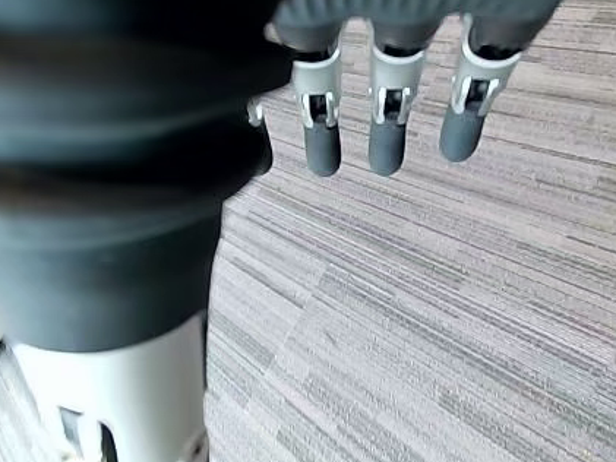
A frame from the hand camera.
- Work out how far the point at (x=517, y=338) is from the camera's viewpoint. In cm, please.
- 61.1 cm
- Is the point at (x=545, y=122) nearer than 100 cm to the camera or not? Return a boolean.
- True
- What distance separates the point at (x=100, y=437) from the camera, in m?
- 0.068 m
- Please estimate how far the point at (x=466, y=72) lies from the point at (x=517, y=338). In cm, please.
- 55.0 cm
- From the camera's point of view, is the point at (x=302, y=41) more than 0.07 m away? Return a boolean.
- True
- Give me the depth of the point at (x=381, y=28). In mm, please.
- 118 mm
